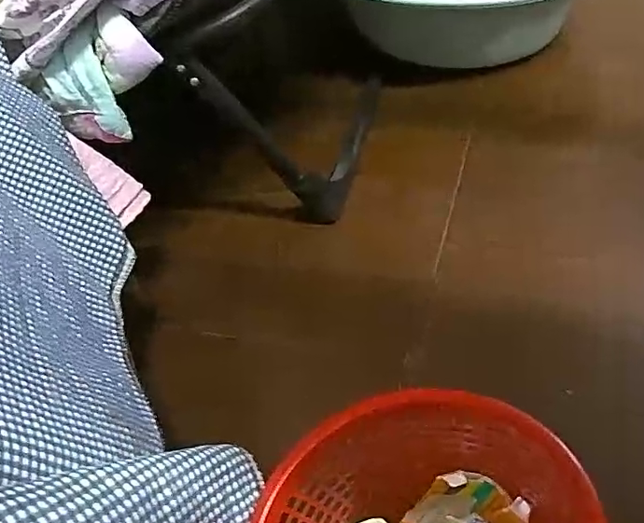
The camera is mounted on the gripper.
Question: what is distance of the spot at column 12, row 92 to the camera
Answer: 17.5 inches from the camera.

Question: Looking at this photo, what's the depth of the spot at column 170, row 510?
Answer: The camera is 10.1 inches from the spot at column 170, row 510.

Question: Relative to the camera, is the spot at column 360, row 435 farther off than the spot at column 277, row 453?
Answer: No.

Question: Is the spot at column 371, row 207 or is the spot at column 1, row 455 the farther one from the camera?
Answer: Looks like the spot at column 371, row 207.

